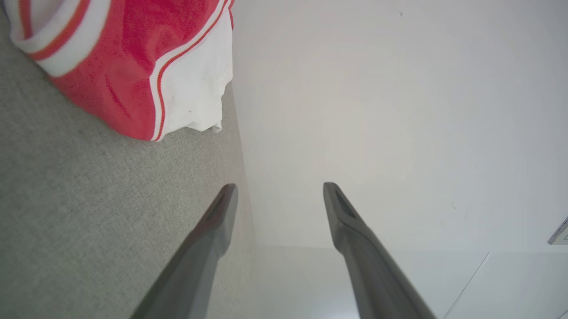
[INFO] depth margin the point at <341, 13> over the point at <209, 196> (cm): 18.4
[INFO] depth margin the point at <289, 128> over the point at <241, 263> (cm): 20.7
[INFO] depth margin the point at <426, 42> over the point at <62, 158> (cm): 33.3
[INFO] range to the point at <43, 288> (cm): 10.3
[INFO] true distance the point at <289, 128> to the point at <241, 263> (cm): 34.9
